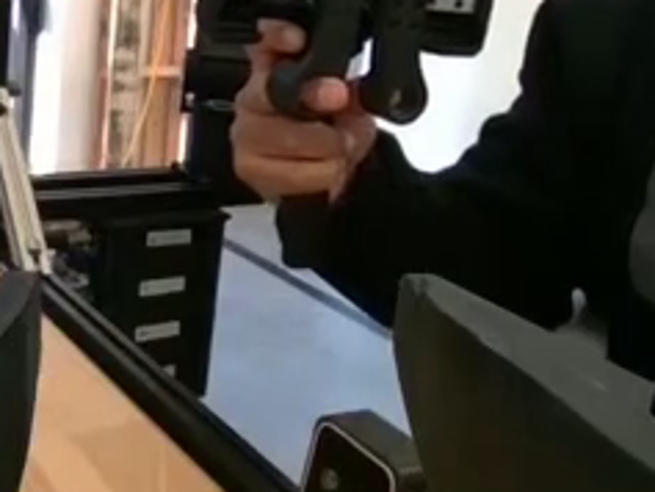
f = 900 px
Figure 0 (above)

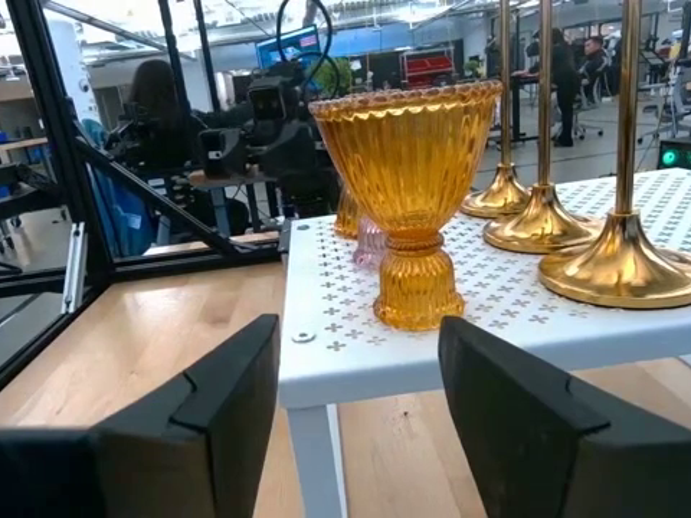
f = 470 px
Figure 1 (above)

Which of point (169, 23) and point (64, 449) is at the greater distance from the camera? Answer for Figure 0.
Point (169, 23) is further away.

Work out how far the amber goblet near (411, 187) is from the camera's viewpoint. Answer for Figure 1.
I'd estimate 6.7 inches.

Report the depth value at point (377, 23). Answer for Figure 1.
Looks like 184.3 inches.

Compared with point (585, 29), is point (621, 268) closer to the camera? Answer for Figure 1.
yep

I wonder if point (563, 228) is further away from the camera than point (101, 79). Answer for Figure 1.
nope

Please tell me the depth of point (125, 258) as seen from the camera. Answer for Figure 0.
29.9 inches or so.

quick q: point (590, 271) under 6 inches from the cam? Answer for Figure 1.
nope

